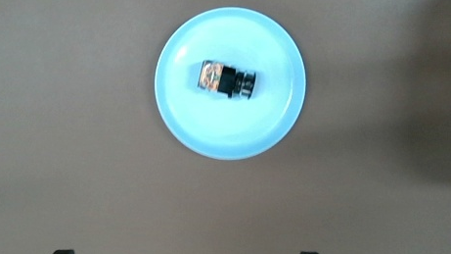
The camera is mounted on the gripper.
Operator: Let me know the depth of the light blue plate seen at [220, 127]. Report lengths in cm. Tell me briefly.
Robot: The range from the camera to the light blue plate seen at [220, 127] is 49.1 centimeters.
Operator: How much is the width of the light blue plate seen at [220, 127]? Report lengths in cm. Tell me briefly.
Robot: The light blue plate seen at [220, 127] is roughly 18.6 centimeters across.
